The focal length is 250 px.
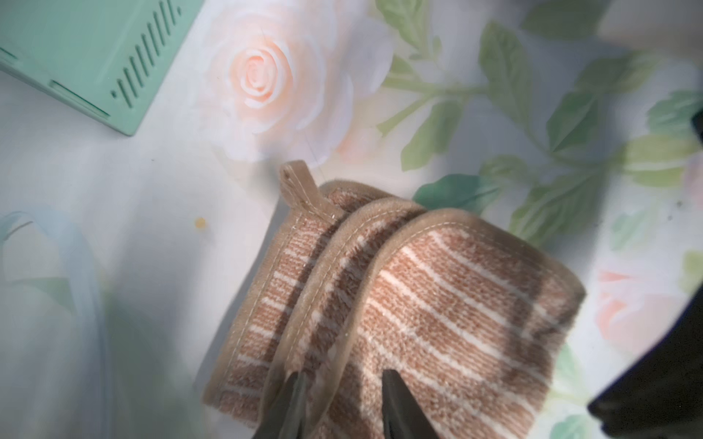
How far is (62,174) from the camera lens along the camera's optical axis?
0.447ft

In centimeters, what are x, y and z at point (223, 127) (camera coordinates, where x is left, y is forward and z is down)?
(6.7, 13.6, -5.2)

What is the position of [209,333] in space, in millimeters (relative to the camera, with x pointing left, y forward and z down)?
(70, 126, 50)

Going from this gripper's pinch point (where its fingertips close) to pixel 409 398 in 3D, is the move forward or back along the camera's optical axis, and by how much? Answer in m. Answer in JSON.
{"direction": "back", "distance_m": 0.021}

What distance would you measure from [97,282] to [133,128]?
80mm

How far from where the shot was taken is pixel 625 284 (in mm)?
122

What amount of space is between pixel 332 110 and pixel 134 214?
120mm

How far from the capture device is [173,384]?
12.5cm

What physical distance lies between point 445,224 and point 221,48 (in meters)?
0.153

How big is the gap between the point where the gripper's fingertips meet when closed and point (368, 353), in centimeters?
2.2

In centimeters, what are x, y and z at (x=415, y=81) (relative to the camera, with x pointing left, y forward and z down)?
(-3.8, 13.4, -7.5)

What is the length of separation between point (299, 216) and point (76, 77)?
0.355 feet

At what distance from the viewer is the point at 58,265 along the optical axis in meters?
0.132

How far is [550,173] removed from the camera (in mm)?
128

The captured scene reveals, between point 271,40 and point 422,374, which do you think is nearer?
point 422,374

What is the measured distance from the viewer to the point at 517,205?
0.416ft

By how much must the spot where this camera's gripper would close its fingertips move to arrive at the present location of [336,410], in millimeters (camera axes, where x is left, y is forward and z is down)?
(5, 16, 26)

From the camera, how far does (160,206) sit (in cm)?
13.3

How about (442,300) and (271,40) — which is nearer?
(442,300)

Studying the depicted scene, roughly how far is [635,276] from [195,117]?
9.54 inches

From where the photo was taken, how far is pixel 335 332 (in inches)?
4.53

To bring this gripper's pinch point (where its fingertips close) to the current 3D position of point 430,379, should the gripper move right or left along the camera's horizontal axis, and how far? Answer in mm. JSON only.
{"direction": "right", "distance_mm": 38}

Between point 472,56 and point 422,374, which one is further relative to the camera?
point 472,56

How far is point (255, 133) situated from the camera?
0.442 ft

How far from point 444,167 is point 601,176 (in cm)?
8.1
